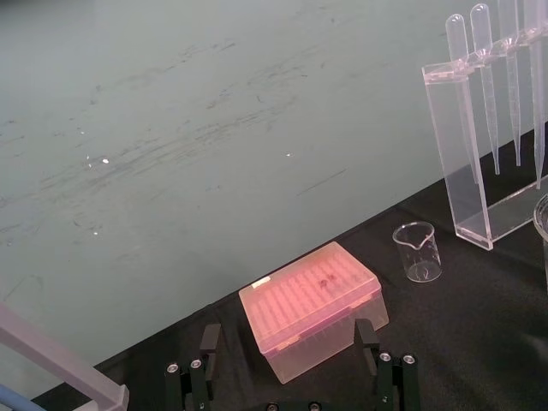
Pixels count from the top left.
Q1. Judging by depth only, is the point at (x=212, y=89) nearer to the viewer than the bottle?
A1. bottle not visible

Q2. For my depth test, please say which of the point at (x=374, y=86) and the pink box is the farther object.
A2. the point at (x=374, y=86)

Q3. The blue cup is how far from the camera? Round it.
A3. not in this picture

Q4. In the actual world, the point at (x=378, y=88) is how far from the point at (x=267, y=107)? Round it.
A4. roughly 23cm

